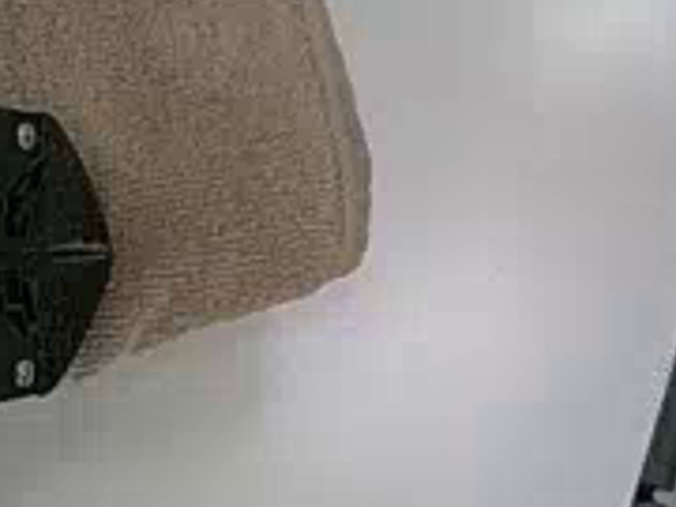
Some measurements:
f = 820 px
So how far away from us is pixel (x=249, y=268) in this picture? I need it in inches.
Maybe 9.0in.
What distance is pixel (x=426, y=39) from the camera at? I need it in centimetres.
That's 34.6cm.
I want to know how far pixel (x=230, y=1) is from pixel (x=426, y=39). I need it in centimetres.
~12.8cm
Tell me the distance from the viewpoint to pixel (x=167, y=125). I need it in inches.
The camera is 8.9in from pixel (x=167, y=125).
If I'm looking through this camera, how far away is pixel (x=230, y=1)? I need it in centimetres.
Looks like 24.0cm.
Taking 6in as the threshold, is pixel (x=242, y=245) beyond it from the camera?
Yes.
